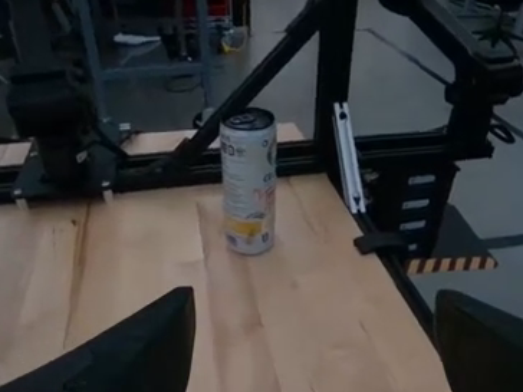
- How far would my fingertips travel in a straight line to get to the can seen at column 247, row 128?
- 366 millimeters.
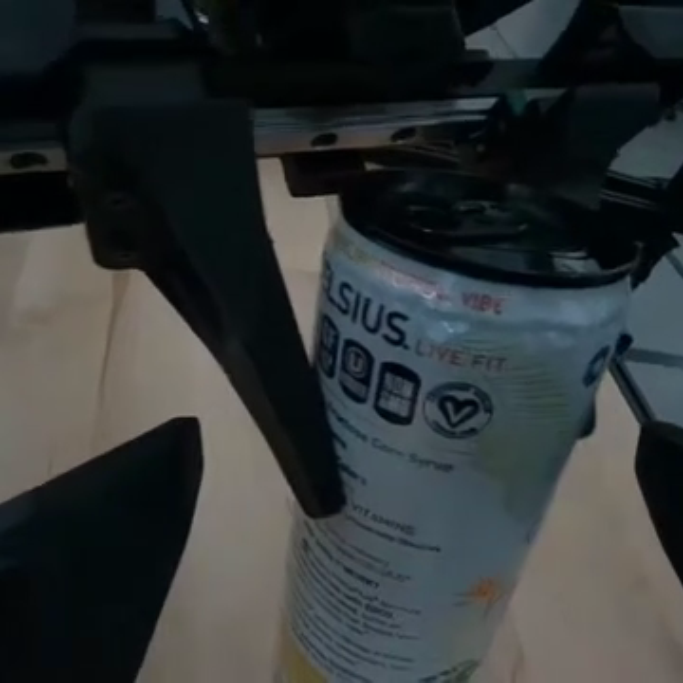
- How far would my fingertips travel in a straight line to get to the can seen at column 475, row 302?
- 30 millimeters.
